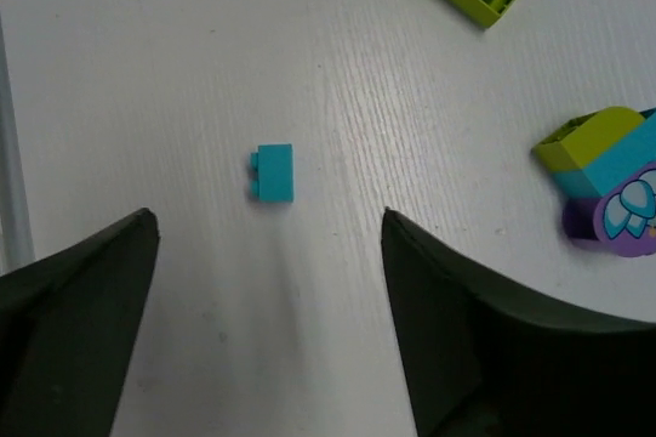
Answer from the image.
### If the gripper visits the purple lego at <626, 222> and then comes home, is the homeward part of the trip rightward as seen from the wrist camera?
No

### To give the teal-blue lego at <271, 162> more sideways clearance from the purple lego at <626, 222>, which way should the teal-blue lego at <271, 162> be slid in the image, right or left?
Left

